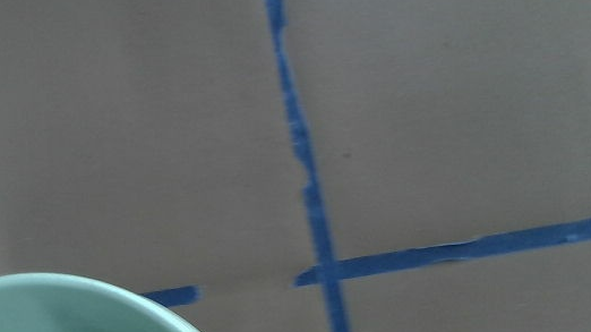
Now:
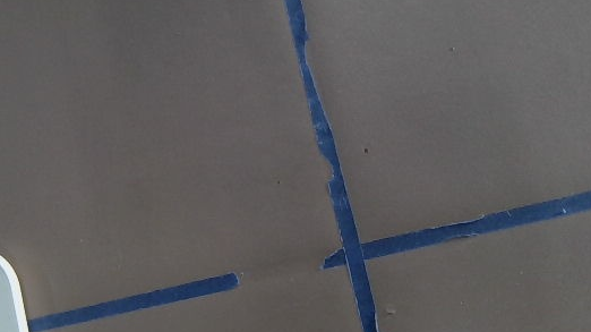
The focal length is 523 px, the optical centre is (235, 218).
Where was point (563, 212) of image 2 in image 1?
[569, 239]
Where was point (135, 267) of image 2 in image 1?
[85, 274]
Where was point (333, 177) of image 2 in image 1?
[308, 183]
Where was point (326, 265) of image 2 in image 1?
[297, 283]
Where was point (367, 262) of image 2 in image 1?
[343, 282]
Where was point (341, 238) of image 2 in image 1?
[315, 253]
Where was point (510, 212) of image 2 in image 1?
[508, 234]
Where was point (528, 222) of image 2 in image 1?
[528, 247]
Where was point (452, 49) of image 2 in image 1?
[452, 42]
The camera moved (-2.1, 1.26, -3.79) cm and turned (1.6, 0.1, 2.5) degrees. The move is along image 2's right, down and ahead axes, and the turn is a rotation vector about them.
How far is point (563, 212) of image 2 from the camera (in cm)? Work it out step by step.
In image 1: (569, 239)
Lens distortion: small
With the camera's turn undone = (569, 239) rotated by (-1.6, -0.1, -2.5) degrees = (569, 239)
Parallax in y = 239 - 212 = 27 px
Pixels from centre = 239 - 218 = 21 px
Depth = (focal length * move down - pixels from centre * move ahead) / parallax = (523 * 1.26 - 21 * (-3.79)) / 27 = (658.98 - (-79.59)) / 27 = 738.57 / 27 = 27.4 cm
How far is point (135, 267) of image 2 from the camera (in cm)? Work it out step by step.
In image 1: (85, 274)
Lens distortion: small
With the camera's turn undone = (85, 274) rotated by (-1.6, -0.1, -2.5) degrees = (86, 295)
Parallax in x = 86 - 135 = -49 px
Pixels from centre = 86 - 235 = -149 px
Depth = (focal length * move right - pixels from centre * move ahead) / parallax = (523 * (-2.1) - (-149) * (-3.79)) / (-49) = (-1098.3 - 564.71) / (-49) = -1663.01 / (-49) = 33.9 cm
